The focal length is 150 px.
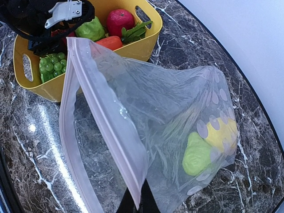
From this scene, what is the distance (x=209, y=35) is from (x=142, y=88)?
12.32 inches

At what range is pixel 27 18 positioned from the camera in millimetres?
168

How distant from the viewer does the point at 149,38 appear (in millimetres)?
253

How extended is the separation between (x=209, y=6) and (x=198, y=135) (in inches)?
16.14

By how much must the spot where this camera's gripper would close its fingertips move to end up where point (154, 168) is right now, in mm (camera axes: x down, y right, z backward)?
(66, 31, -178)

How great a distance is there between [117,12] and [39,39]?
0.684 feet

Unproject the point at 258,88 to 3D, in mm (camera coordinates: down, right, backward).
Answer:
(-54, 372, -362)

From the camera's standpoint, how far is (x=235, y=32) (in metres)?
0.353

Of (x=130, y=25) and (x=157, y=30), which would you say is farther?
(x=130, y=25)

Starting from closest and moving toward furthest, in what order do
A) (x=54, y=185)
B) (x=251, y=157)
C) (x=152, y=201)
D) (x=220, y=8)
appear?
1. (x=152, y=201)
2. (x=54, y=185)
3. (x=251, y=157)
4. (x=220, y=8)

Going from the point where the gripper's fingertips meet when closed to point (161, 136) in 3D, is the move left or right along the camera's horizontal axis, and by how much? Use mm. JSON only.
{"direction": "right", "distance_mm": 46}

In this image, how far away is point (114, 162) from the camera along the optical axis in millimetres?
296

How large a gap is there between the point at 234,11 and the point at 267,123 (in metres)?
0.340

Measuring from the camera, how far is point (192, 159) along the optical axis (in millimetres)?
279

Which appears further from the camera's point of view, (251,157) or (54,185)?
(251,157)

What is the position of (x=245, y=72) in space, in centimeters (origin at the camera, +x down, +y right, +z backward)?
(-10.9, 33.9, -38.8)

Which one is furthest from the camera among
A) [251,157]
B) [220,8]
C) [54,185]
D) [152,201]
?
[220,8]

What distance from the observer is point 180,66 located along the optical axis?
370 millimetres

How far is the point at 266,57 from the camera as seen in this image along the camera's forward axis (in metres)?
0.296

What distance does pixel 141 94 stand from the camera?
30.7 centimetres

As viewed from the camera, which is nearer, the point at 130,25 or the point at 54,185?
the point at 54,185

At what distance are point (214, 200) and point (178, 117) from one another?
0.712 ft

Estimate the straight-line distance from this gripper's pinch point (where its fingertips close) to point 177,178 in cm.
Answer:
22.2

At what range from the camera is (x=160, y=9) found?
440mm

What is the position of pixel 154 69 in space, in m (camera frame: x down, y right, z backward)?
(-0.084, 0.037, -0.339)

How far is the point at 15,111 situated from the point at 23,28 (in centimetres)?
23.2

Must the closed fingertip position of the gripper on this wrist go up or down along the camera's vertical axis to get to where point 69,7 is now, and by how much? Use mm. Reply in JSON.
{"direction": "up", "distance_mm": 222}
